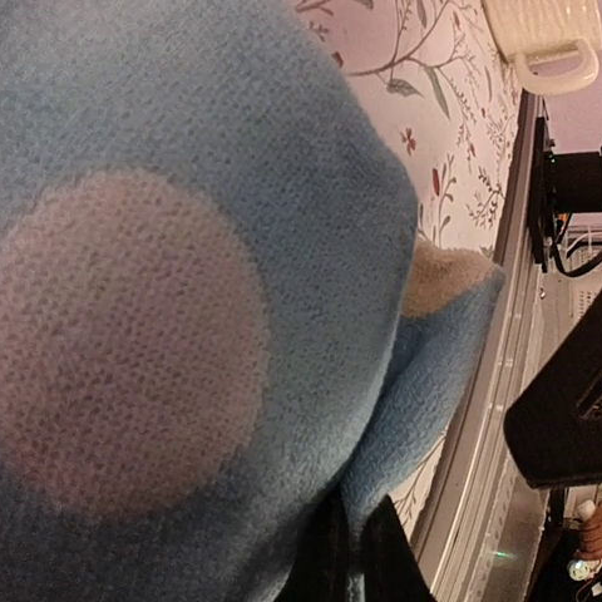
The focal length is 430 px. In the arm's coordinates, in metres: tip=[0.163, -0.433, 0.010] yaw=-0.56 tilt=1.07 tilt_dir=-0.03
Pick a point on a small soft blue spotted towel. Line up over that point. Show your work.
Small soft blue spotted towel: at (211, 337)
Where the gripper would land: (354, 511)
Error right in the image ≈ -0.040 m
Error up in the image ≈ 0.045 m
Image right, in the arm's axes = (cos(yaw), sin(yaw)) = (cos(-0.56), sin(-0.56)) = (0.847, -0.531)
Image up, in the arm's axes = (-sin(yaw), cos(yaw)) = (0.531, 0.847)
Move = error right * image right + error up * image up = -0.040 * (0.847, -0.531) + 0.045 * (0.531, 0.847) = (-0.010, 0.059) m
Goal = tip + move = (0.163, -0.433) + (-0.010, 0.059) = (0.153, -0.374) m
Length of the move = sqrt((-0.010)^2 + 0.059^2) = 0.060 m
Lined up before the move (within 0.02 m)? 0.060 >= 0.02, so no
